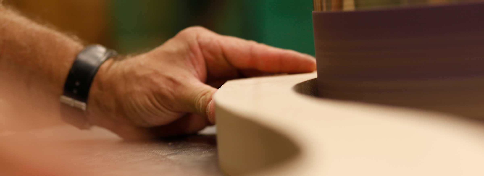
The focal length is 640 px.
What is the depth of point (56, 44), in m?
0.492
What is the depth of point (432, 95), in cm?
29.0
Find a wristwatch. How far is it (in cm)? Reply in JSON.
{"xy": [82, 84], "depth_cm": 47.8}
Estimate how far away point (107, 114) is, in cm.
47.6
